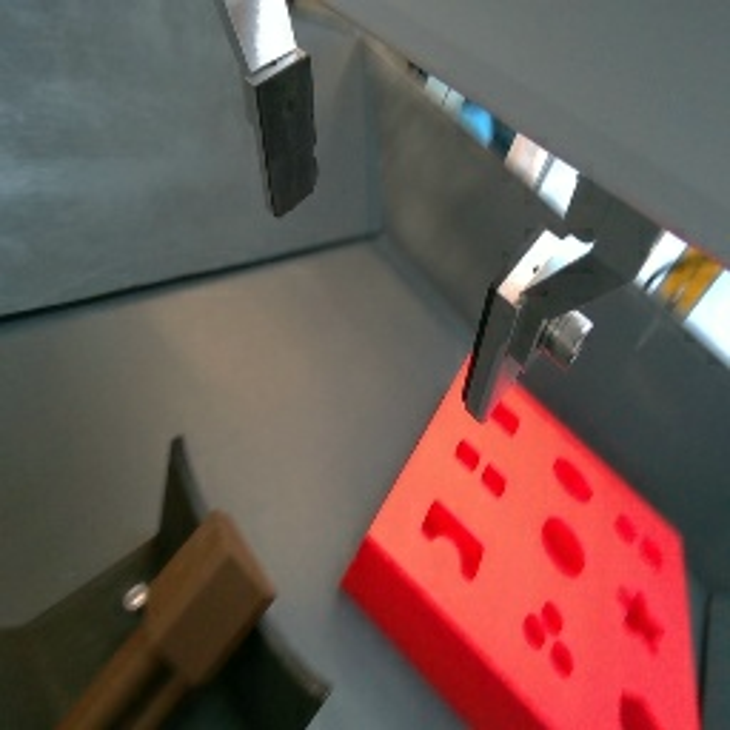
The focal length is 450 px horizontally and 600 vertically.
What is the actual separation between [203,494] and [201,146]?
25.7cm

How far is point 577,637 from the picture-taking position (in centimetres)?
29.2

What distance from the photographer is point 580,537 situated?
35.0cm

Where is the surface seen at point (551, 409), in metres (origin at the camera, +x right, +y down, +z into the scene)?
(0.230, 0.039, 0.523)

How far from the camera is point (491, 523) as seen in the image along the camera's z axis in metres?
0.321

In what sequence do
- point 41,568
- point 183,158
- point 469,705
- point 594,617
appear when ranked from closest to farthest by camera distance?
point 41,568 < point 469,705 < point 594,617 < point 183,158

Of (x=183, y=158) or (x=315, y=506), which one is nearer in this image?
(x=315, y=506)

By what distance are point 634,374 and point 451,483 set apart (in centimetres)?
28.0

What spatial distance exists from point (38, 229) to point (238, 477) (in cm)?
20.1

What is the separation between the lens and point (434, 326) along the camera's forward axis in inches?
21.40

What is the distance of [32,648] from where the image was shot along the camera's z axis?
0.212 m

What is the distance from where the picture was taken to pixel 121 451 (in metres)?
0.293

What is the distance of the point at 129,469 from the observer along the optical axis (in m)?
0.289

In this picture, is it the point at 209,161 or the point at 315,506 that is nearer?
the point at 315,506

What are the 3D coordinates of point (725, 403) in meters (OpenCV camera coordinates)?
(0.366, 0.029, 0.437)

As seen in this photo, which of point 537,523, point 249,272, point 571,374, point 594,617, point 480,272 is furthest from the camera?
point 480,272

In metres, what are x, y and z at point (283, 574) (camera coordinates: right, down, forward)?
(-0.048, 0.103, 0.291)

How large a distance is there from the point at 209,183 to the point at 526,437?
345 millimetres

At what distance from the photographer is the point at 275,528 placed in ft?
1.008

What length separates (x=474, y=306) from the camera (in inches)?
22.17

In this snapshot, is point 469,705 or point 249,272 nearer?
point 469,705

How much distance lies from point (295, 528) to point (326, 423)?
0.283 feet

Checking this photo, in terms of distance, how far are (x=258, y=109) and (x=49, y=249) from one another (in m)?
0.274
